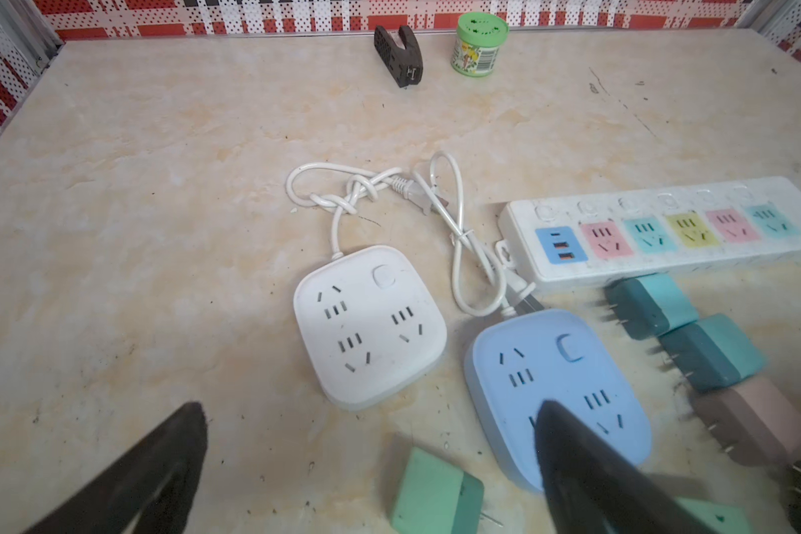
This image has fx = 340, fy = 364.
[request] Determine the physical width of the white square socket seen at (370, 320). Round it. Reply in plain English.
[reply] My estimate is 4 inches.
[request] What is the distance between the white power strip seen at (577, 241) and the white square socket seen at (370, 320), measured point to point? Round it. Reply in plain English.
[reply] The distance is about 7 inches.
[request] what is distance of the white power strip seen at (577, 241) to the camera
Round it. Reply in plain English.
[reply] That's 11 inches.
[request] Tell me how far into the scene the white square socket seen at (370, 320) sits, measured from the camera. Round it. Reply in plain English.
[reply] Maybe 10 inches.
